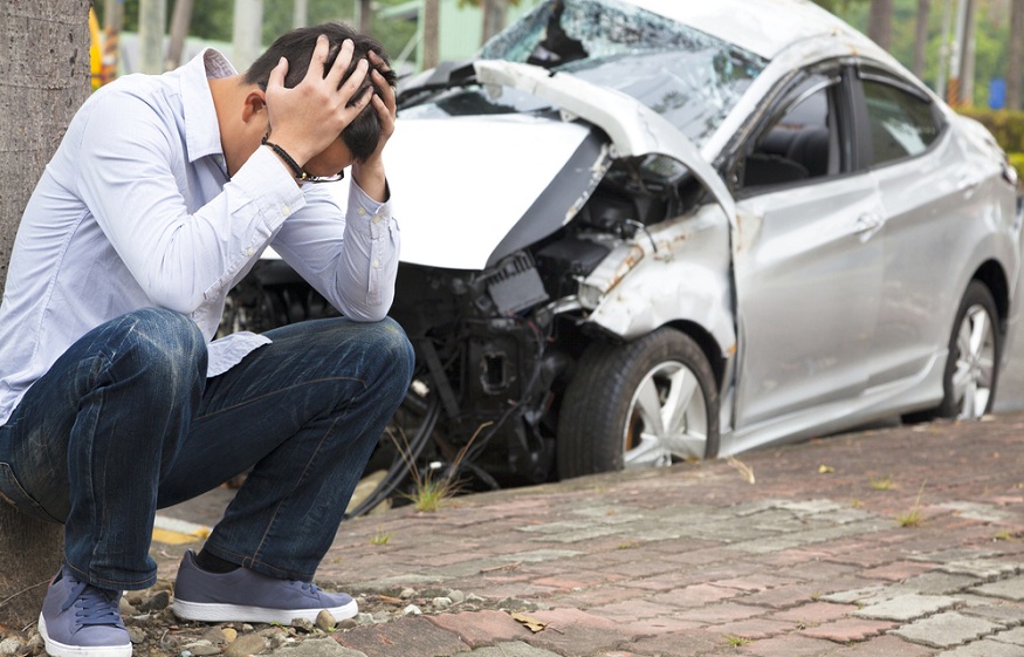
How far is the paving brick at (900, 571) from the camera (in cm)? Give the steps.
Endpoints: (865, 562), (930, 567)
True size ≈ 18.5 cm
Apparent size = √((930 − 865)² + (567 − 562)²) = 65 px
Focal length ≈ 1370 px
Distance from the camera = focal length × true size / apparent size = 1370 × 18.5 / 65 = 389.9 cm
